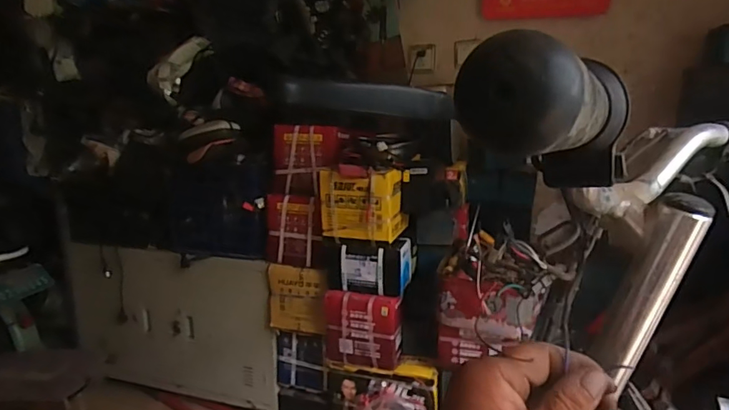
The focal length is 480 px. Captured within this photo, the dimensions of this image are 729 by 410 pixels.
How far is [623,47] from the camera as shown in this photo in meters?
1.54

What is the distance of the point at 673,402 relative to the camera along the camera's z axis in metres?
1.16

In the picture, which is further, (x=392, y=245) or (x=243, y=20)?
(x=243, y=20)

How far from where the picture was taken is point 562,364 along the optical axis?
0.30 metres

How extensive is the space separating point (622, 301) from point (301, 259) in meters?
1.08

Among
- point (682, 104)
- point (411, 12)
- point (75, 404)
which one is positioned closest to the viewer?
point (75, 404)

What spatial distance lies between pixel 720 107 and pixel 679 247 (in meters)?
1.27

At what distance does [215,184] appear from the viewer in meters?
1.57

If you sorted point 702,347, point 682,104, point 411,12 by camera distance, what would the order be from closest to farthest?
1. point 702,347
2. point 682,104
3. point 411,12

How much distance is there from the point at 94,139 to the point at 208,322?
0.72 m

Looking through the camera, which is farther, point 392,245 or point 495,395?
point 392,245

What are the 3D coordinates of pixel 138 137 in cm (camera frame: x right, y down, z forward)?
(-74.8, -22.2, 159.6)

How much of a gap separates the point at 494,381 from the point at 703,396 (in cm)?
116.2

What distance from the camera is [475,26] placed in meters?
1.64

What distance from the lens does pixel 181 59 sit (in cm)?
160.0

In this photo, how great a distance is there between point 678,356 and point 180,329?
141.0 cm

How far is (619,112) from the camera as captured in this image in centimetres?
20.9

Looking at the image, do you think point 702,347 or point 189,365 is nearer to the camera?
point 702,347

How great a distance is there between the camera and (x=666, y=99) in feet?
4.97

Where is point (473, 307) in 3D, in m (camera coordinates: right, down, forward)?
(0.258, 0.241, 1.143)

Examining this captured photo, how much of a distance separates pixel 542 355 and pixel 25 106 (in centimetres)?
198.6

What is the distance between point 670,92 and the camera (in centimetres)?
150.5

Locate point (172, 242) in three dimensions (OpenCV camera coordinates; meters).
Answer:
(-0.626, 0.121, 1.574)
